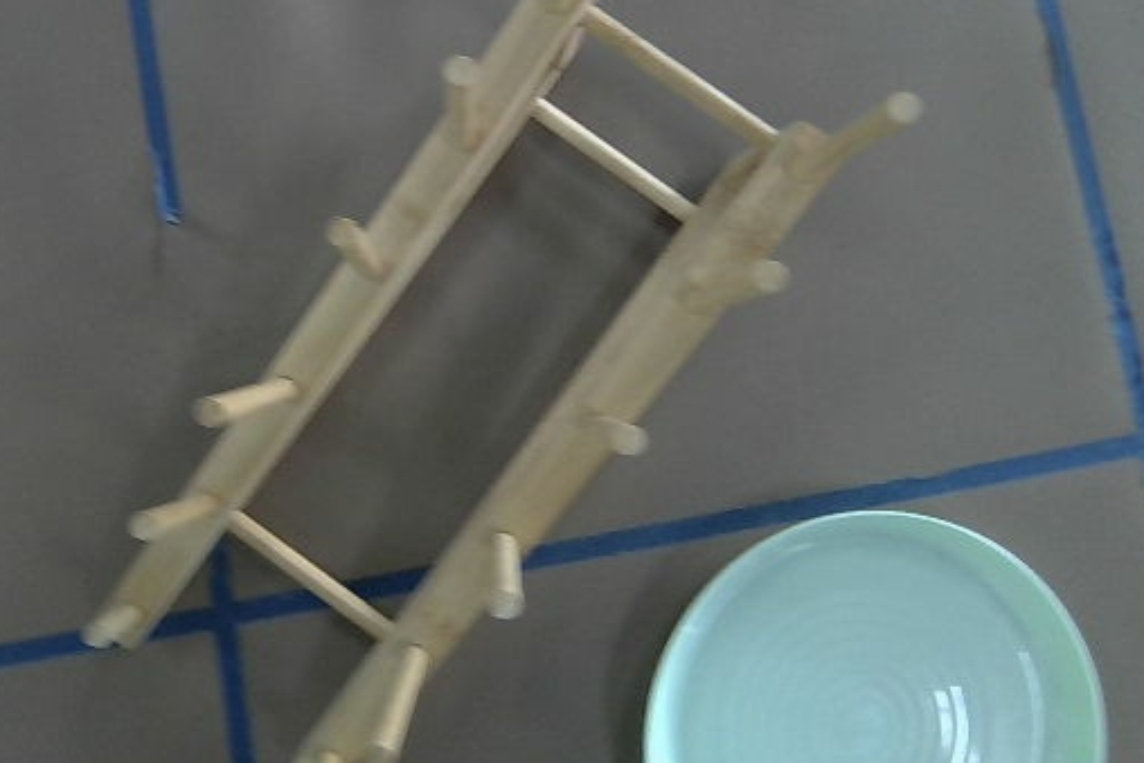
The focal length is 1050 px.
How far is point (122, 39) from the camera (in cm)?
49.5
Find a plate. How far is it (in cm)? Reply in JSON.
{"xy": [877, 665], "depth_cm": 46.5}
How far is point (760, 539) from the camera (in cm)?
47.7
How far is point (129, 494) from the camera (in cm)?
47.8
